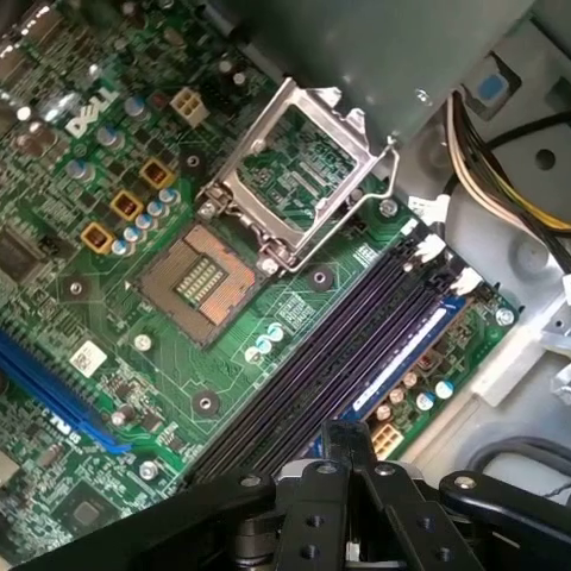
1. Suppose the ram stays put and the CPU socket gets nudged away from it. Seen from the camera, does the CPU socket slide left or right? Return JSON.
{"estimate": "left"}
2. Turn the photo upside down with a half-turn. Is the ram then to the left or right of the CPU socket? Return JSON.
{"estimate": "left"}
